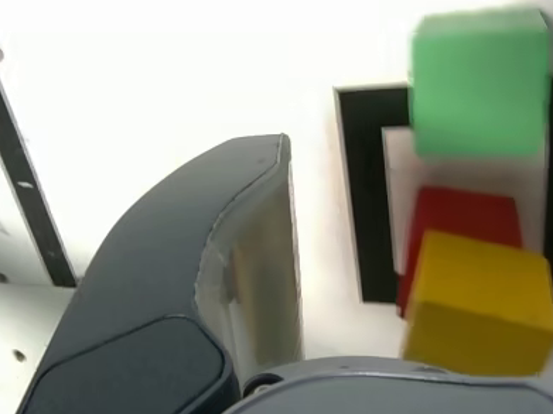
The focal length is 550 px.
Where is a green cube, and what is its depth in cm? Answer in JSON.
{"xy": [478, 62], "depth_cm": 16.6}
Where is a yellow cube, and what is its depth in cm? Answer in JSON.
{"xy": [481, 311], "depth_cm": 15.9}
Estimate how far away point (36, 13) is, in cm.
25.0
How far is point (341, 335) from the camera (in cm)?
28.1
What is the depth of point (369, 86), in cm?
21.9
